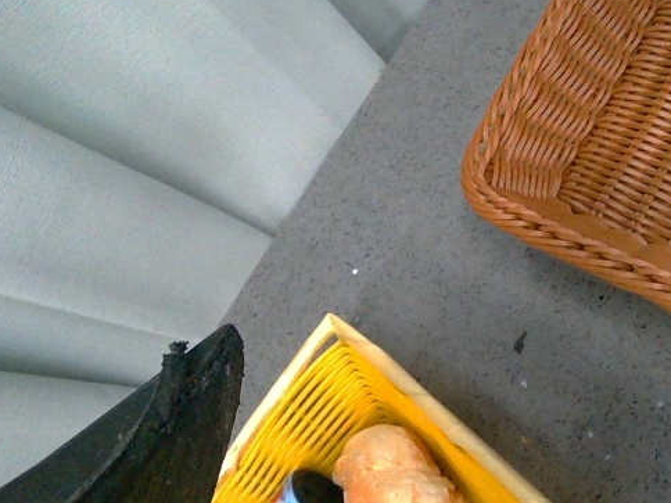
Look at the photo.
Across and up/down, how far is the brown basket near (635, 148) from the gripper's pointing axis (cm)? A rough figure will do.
Move the gripper 11cm right and 4cm down.
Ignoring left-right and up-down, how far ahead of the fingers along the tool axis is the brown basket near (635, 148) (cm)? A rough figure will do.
The brown basket near (635, 148) is 22cm ahead.
